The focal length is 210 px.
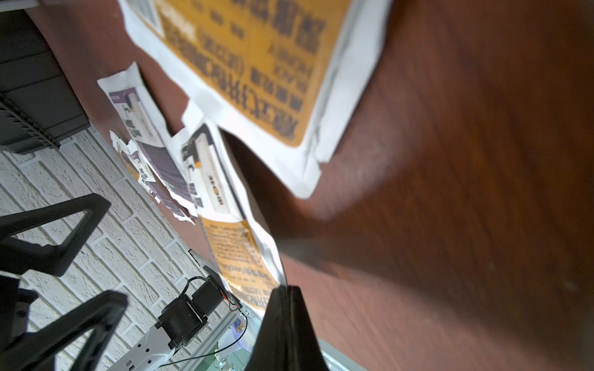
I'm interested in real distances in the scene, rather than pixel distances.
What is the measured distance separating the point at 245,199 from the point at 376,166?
2.25 inches

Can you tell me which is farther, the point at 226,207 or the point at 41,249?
the point at 41,249

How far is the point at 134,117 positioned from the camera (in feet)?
0.527

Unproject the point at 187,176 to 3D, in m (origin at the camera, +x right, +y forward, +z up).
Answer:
(-0.054, 0.115, 0.003)

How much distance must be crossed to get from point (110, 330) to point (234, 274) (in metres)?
0.073

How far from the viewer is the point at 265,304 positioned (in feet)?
0.400

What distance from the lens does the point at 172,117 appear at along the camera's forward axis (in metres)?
0.118

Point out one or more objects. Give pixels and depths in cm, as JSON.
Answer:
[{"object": "yellow pouch", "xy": [234, 251], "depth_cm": 11.7}]

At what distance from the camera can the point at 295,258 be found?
11.6cm

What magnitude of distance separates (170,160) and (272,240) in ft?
0.370

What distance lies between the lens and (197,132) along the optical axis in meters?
0.094

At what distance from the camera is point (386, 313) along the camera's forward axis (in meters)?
0.086

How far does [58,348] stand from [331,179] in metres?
0.147

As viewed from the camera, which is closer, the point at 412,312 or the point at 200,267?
the point at 412,312

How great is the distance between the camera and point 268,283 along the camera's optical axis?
0.366 feet

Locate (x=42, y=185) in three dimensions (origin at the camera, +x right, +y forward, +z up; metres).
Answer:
(-0.709, 0.604, -0.009)

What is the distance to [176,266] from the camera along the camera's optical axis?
2.478ft

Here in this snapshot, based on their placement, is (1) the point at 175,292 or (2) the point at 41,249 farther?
(1) the point at 175,292
